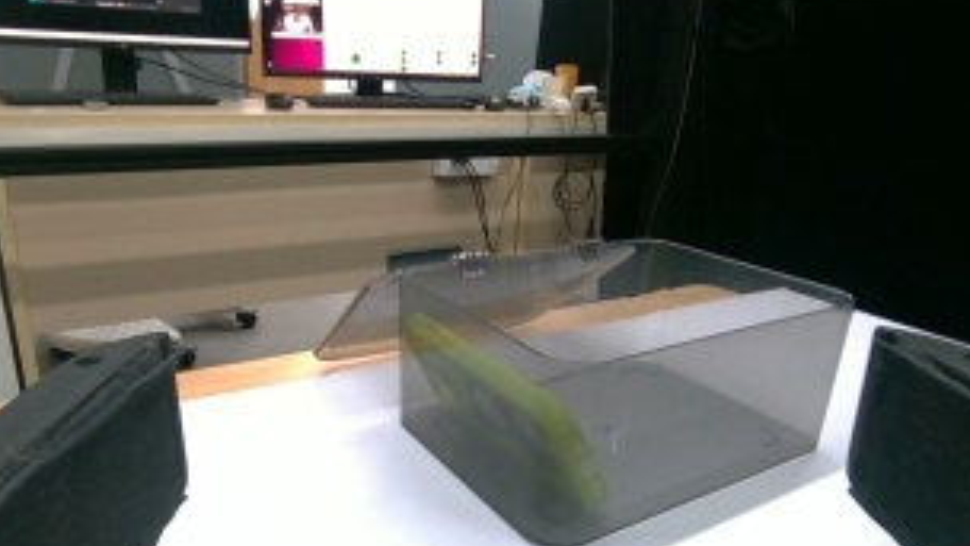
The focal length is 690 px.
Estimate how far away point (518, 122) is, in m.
1.77
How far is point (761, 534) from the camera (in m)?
0.35
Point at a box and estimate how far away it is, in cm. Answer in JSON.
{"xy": [617, 368], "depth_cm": 31.0}
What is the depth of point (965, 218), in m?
1.25
